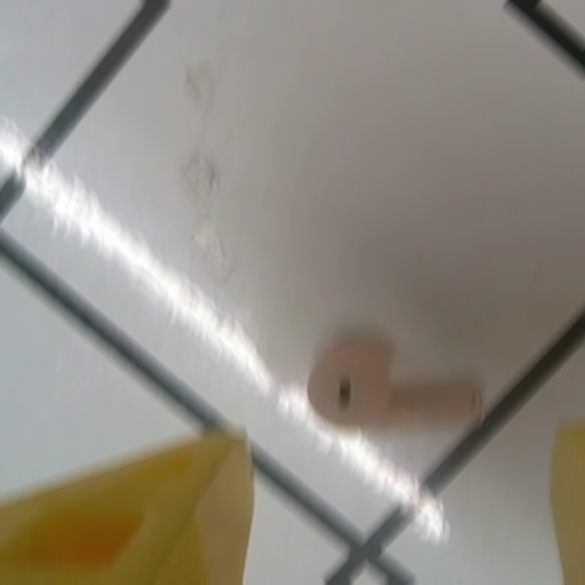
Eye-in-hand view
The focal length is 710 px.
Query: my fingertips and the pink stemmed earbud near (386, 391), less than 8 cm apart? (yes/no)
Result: yes
